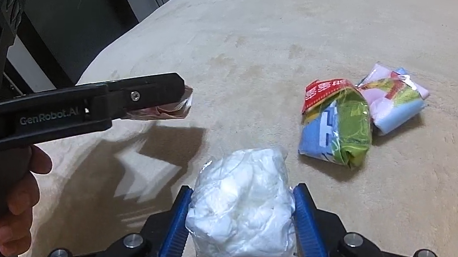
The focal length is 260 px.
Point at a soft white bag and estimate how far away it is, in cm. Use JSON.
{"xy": [238, 220], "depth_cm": 9.8}
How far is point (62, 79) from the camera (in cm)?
119.0
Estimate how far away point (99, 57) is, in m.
0.393
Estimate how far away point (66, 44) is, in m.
1.160
